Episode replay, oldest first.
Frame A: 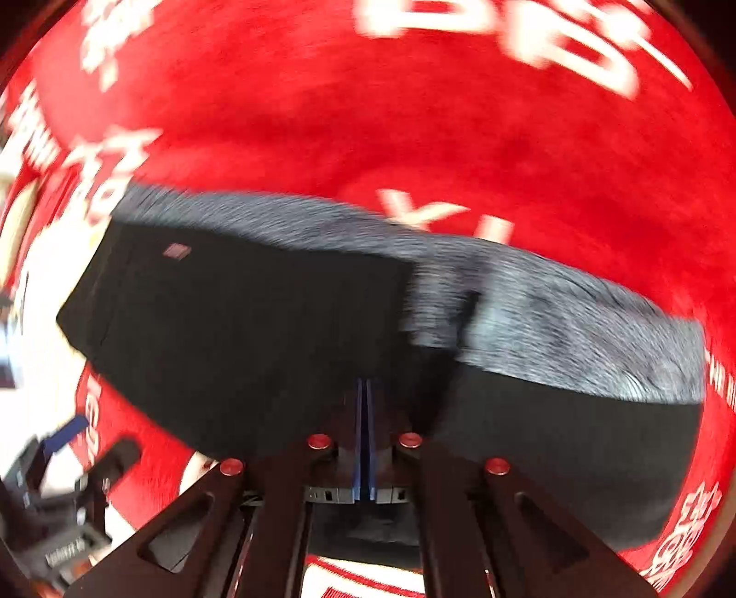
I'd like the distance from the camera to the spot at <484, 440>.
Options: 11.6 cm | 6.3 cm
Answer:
11.6 cm
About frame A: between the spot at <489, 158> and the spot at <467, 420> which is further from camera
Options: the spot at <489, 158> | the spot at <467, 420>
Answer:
the spot at <489, 158>
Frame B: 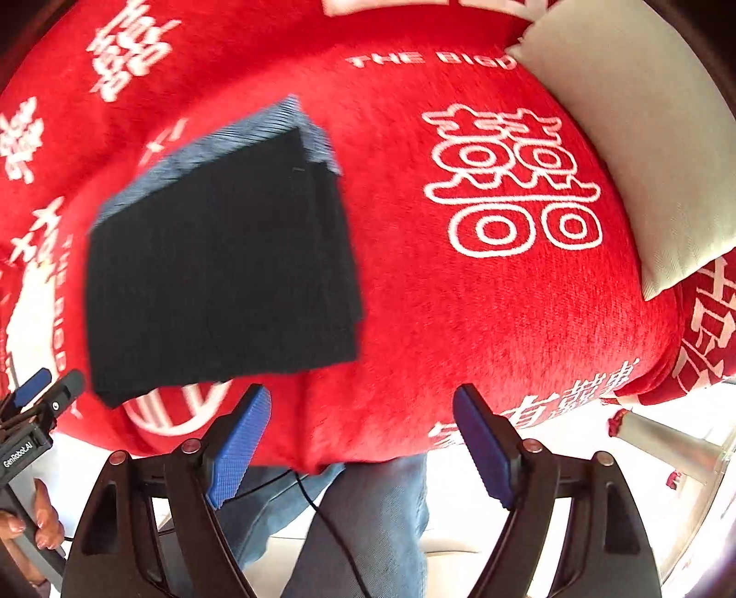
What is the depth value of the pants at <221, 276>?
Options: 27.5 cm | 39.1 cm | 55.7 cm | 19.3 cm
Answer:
19.3 cm
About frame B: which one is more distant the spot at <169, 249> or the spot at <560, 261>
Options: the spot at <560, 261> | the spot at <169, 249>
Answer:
the spot at <560, 261>
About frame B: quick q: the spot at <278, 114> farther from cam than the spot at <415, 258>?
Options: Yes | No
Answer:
No
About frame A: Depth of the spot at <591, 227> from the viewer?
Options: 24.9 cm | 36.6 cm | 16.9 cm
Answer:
16.9 cm
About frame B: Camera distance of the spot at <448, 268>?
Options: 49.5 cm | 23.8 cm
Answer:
23.8 cm
